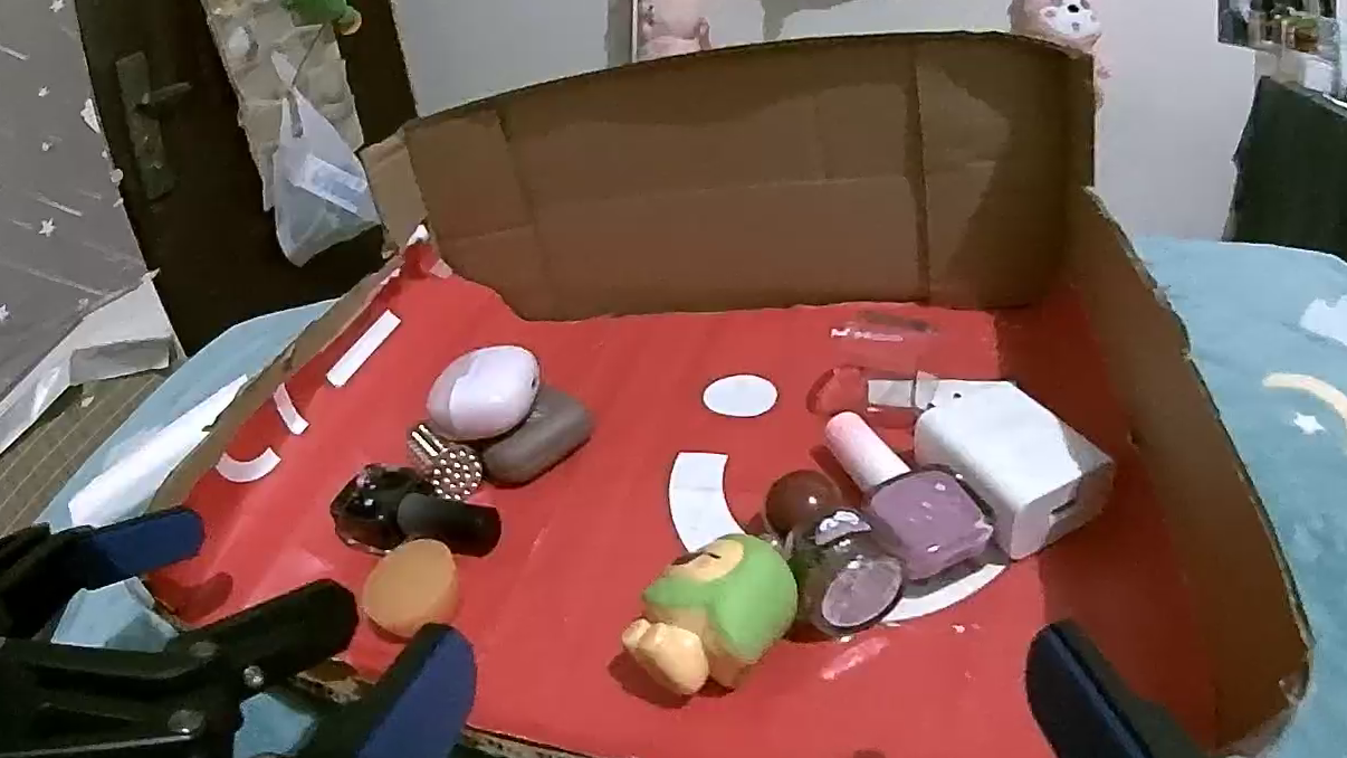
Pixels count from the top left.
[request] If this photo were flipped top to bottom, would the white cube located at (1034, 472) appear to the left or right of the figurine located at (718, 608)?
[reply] Right.
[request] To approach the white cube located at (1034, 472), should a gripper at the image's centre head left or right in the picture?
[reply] Right.
